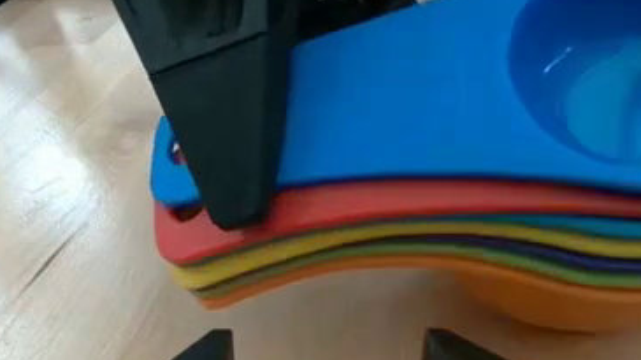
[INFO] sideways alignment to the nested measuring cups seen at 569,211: 3.5 centimetres to the right
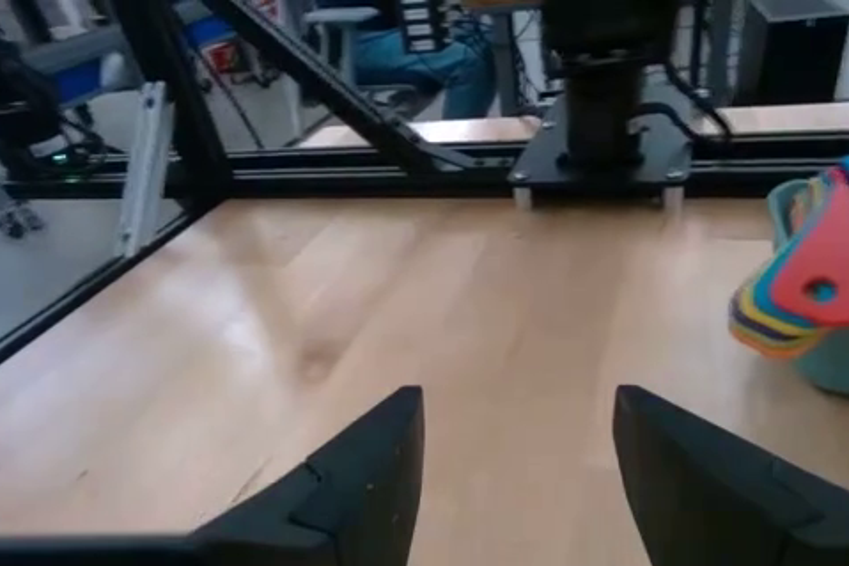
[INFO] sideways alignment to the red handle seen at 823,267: 10.7 centimetres to the right
